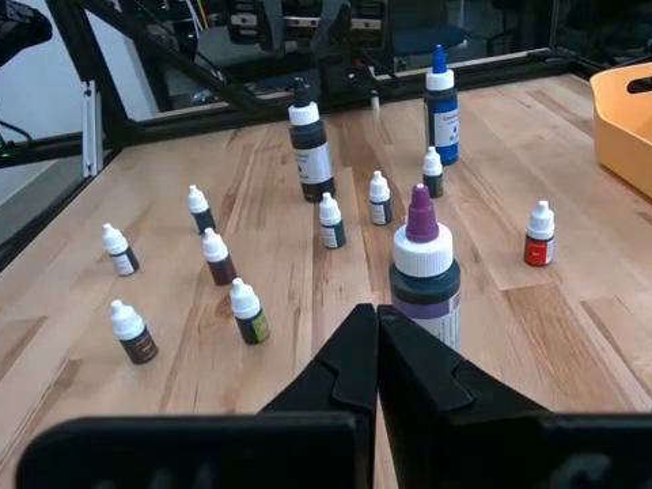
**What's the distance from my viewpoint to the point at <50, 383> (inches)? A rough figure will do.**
12

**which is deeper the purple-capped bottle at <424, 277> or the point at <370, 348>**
purple-capped bottle at <424, 277>

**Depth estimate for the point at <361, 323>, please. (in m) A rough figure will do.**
0.09

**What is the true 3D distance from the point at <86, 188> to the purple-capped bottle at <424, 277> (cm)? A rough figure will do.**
55

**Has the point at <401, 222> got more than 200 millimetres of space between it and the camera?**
yes

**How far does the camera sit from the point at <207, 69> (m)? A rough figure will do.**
0.66

